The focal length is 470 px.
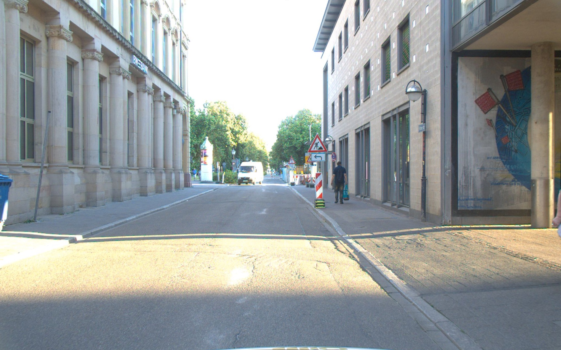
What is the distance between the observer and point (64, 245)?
34.2 feet

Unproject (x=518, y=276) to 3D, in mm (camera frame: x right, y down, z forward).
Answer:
(3178, 1360, 6416)

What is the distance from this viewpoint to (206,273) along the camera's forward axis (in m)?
7.17

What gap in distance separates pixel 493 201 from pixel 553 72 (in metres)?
3.22

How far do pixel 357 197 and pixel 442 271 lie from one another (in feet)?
55.3

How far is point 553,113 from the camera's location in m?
11.1

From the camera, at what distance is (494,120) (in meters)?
11.8

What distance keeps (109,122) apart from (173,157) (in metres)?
14.0

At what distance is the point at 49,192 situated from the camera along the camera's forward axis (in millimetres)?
15378

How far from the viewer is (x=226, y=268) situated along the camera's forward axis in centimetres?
752

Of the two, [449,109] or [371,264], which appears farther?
[449,109]

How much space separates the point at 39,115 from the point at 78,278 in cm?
1020

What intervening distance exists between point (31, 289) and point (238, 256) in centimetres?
348

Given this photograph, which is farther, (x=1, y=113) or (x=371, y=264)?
(x=1, y=113)

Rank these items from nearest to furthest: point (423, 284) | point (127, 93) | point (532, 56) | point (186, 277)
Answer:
1. point (423, 284)
2. point (186, 277)
3. point (532, 56)
4. point (127, 93)

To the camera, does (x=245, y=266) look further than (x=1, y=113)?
No

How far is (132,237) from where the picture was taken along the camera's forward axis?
37.7 feet

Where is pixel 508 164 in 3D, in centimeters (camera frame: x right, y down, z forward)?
(564, -18, 1188)

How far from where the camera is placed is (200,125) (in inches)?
3039

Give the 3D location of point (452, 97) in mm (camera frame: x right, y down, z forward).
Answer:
(4200, -1786, 11854)

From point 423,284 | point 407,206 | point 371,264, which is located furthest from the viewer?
point 407,206

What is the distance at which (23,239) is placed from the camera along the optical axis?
35.1 ft

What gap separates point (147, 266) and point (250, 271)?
1774 mm
